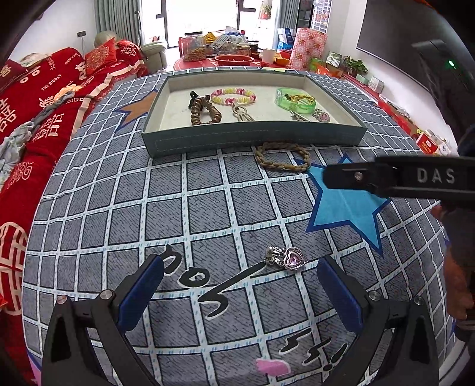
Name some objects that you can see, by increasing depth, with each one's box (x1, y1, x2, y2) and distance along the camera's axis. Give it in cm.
1. silver heart charm: [264, 246, 308, 271], 13.0 cm
2. gray shallow tray: [142, 70, 367, 158], 17.5 cm
3. brown braided bracelet: [255, 142, 311, 173], 19.0 cm
4. brown braided bracelet: [191, 96, 222, 126], 21.0 cm
5. silver heart charm: [312, 108, 330, 123], 24.2 cm
6. green plastic bracelet: [275, 88, 316, 114], 24.5 cm
7. pink yellow beaded bracelet: [210, 88, 256, 106], 24.9 cm
8. red plastic basin: [215, 55, 254, 66], 68.6 cm
9. green potted plant: [347, 58, 368, 77], 146.9 cm

